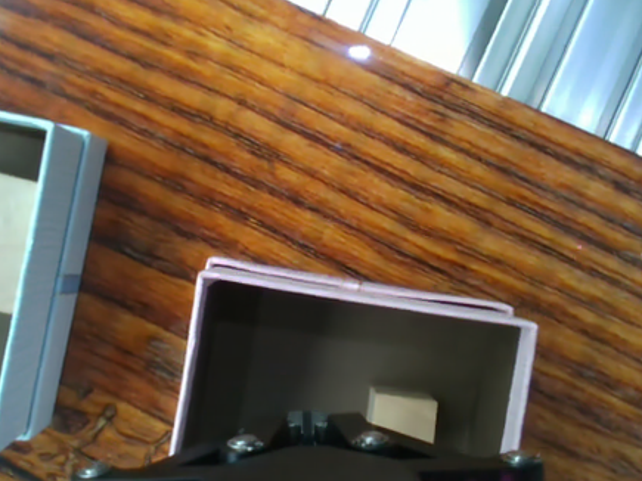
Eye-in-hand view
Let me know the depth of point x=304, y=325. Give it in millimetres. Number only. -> 349
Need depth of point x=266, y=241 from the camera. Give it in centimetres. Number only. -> 35.6
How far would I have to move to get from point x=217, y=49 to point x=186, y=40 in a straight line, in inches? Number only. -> 0.7
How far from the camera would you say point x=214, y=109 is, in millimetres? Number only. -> 355
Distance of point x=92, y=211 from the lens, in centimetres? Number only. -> 35.1
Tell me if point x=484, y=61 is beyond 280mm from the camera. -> Yes
